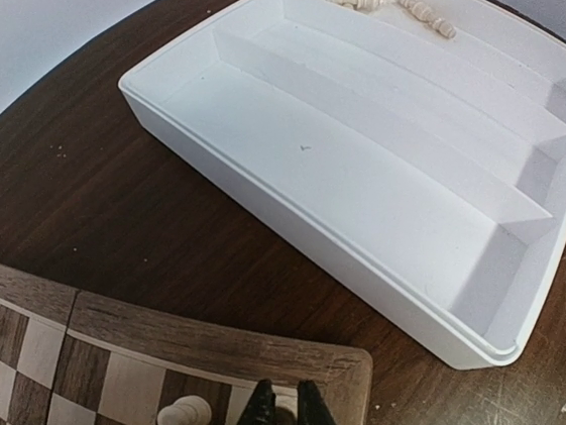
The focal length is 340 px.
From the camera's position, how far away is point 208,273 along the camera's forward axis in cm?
17.5

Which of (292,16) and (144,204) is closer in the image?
(144,204)

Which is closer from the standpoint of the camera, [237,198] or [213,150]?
[213,150]

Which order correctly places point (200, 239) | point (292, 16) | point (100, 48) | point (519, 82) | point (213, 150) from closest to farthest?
point (213, 150) < point (200, 239) < point (519, 82) < point (292, 16) < point (100, 48)

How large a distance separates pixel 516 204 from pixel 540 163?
0.073 m

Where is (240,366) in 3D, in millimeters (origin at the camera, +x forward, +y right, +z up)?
(128, -17, -63)

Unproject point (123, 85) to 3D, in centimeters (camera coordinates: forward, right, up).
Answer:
(19.6, -10.4, 8.4)

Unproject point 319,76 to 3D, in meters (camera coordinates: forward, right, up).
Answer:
(0.194, 0.022, 0.083)

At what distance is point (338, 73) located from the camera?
0.771ft

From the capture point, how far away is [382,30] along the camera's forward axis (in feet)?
0.727

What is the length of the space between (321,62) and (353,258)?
0.571ft

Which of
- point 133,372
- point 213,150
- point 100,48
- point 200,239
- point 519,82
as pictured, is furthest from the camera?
point 100,48

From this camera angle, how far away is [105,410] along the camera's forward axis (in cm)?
12.0

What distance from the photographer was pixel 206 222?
0.189 m

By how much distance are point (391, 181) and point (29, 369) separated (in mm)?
226

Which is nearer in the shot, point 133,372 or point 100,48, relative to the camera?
point 133,372

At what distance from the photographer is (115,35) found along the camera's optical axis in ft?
1.010

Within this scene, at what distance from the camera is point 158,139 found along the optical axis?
0.732 feet

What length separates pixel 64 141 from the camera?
0.236 metres

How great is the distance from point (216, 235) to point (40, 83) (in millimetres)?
293

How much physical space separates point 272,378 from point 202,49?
0.228 meters

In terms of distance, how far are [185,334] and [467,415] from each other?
0.140 m

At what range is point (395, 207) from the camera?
18.1 cm
